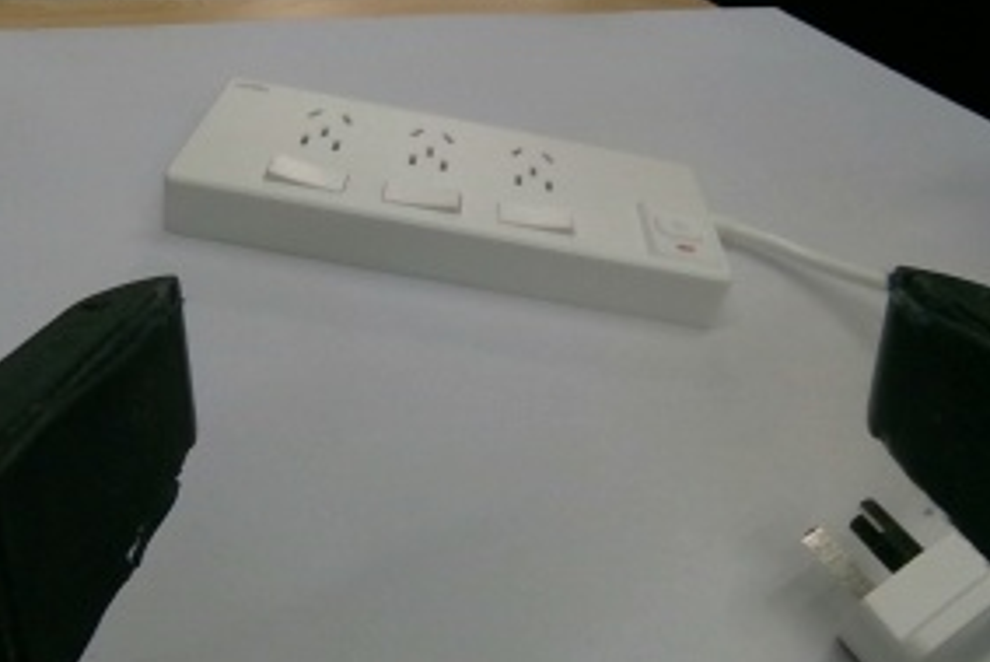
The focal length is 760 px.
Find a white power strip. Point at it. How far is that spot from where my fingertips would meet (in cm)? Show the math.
Where the fingertips would meet: at (516, 310), depth ≈ 11.4 cm
White power strip: at (320, 176), depth ≈ 28.8 cm
Ahead = object depth − fingertip depth = 28.8 − 11.4 = 17.4 cm
Right of the fingertips ≈ -6.0 cm
Down from the fingertips ≈ -3.9 cm
Straight-line distance = √(ahead² + right² + down²) = √(17.4² + (-6.0)² + (-3.9)²) = 18.8 cm
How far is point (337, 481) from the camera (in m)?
0.21
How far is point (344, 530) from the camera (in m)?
0.20
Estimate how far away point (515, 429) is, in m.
0.24
